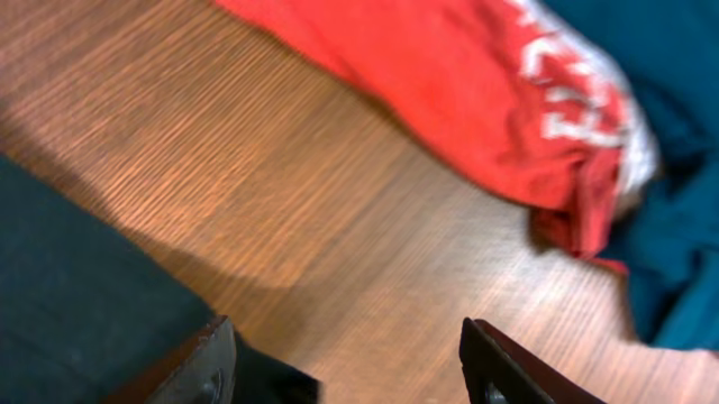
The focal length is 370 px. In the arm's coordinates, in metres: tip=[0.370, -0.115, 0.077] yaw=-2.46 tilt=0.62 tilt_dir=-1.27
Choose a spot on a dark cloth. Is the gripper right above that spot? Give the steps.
Dark cloth: pixel (98, 313)
Where the gripper would land: (311, 296)
Gap right in the picture ≈ -0.088 m
Gap up in the picture ≈ -0.004 m
Picture right, in the arm's axes = (cos(yaw), sin(yaw)) = (cos(-2.46), sin(-2.46)) = (-0.777, -0.630)
Picture up, in the arm's axes = (-sin(yaw), cos(yaw)) = (0.630, -0.777)
Move = gap right × picture right + gap up × picture up = -0.088 × (-0.777, -0.630) + (-0.004) × (0.630, -0.777) = (0.066, 0.059) m
Goal = tip + move = (0.370, -0.115) + (0.066, 0.059) = (0.436, -0.056) m
Distance to move = √(0.066² + 0.059²) = 0.089 m
Lined up (within 0.02 m)? 0.089 ≥ 0.02, so no
